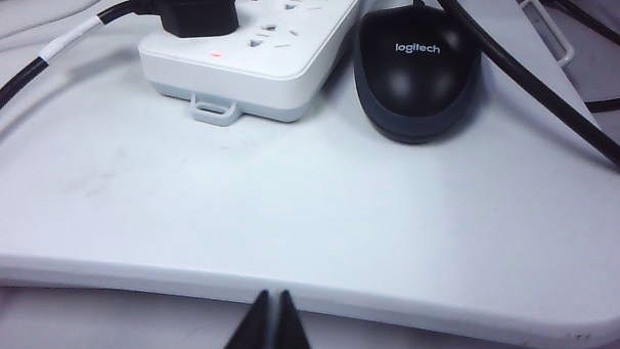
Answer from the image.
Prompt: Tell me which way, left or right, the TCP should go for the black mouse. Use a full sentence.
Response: With respect to the fingers, the black mouse is located on the right.

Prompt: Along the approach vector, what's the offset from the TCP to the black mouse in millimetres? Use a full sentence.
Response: The approach depth from the fingertips to the black mouse is about 117 mm.

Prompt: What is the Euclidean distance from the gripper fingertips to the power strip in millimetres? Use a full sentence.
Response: The distance separating the power strip from the fingertips is 155 mm.

